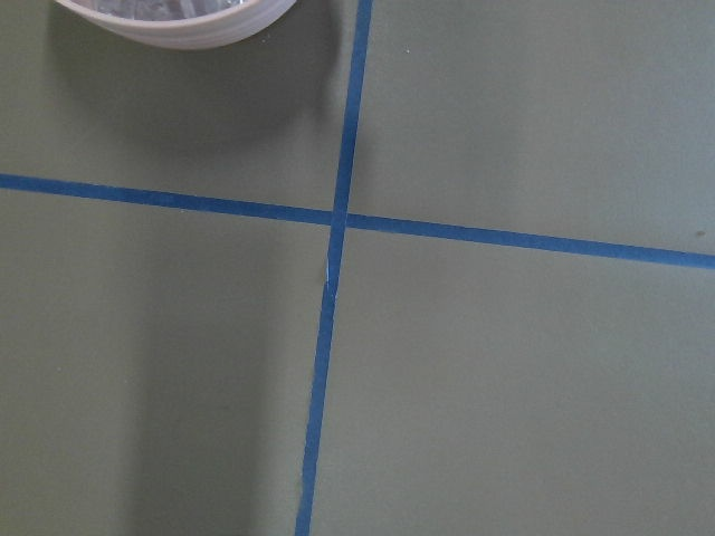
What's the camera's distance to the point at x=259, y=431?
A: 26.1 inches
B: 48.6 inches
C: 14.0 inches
C
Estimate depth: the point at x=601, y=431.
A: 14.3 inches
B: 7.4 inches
A
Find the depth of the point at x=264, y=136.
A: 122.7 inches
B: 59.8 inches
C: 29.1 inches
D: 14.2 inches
D
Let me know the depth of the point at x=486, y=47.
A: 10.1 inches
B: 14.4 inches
B
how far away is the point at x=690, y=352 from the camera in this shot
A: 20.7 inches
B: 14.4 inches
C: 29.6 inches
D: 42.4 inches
B
